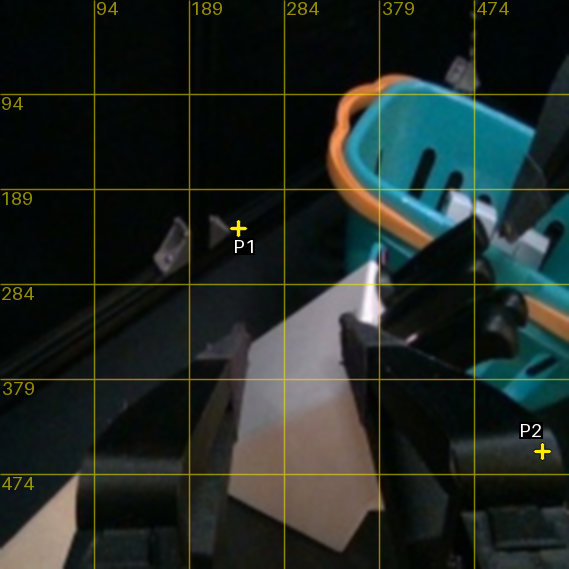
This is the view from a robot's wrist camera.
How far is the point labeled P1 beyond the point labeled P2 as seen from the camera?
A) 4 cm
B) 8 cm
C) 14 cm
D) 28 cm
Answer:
D
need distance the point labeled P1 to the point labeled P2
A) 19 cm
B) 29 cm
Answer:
B
